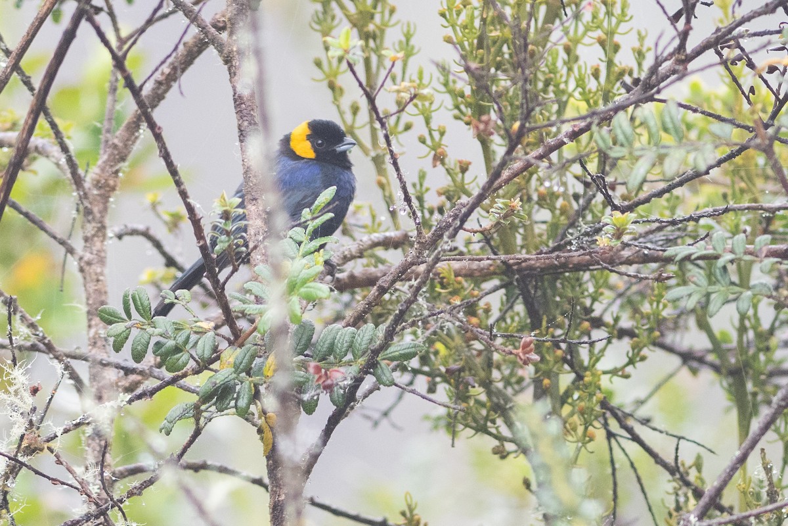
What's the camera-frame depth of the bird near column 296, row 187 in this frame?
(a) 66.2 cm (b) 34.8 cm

a

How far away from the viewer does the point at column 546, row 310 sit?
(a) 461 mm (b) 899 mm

a

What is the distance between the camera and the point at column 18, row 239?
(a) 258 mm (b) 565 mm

b

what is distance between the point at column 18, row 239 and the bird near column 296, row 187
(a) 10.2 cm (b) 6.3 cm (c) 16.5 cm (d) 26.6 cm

c

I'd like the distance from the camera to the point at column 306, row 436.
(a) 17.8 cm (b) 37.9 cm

b

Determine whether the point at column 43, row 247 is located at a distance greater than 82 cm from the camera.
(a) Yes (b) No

b

